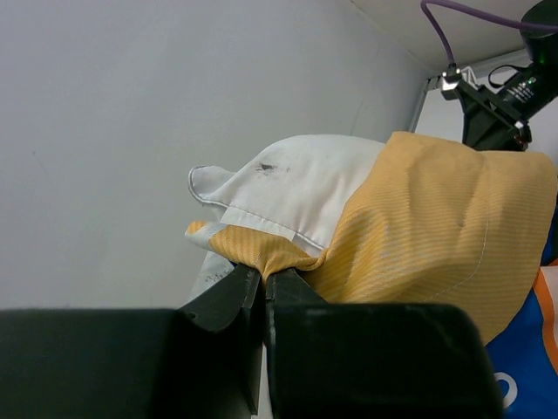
**Which one is closer up, the spot at (261, 249) or point (191, 214)? Reply in plain English.**
From the camera's viewpoint, the closer of the spot at (261, 249) and point (191, 214) is the spot at (261, 249).

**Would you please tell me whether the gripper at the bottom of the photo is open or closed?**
It looks closed, with its fingers brought together.

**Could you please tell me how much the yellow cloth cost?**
The photo can't show that.

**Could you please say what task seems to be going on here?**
The robot seems to be picking up or handling pieces of cloth.

